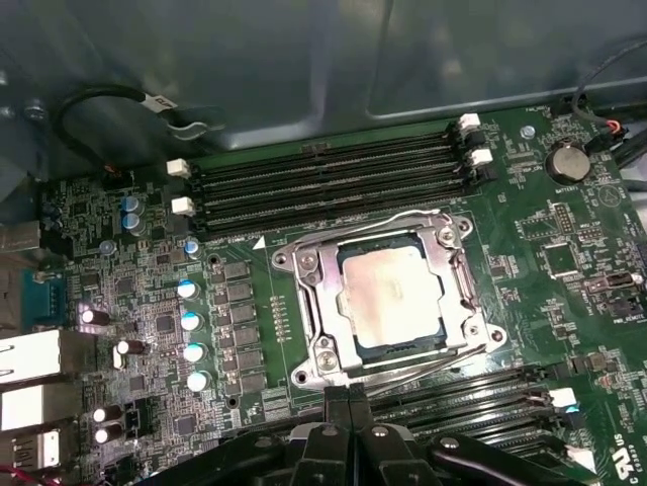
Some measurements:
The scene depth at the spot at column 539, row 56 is 18.8 centimetres.
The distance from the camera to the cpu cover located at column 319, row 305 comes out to 18.6 centimetres.
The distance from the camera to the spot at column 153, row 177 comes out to 20.6 centimetres.
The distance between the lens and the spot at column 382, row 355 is 18.2 centimetres.
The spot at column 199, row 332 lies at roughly 18.5 centimetres from the camera.
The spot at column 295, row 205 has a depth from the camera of 20.4 centimetres.
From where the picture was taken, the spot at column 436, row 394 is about 18.0 centimetres away.
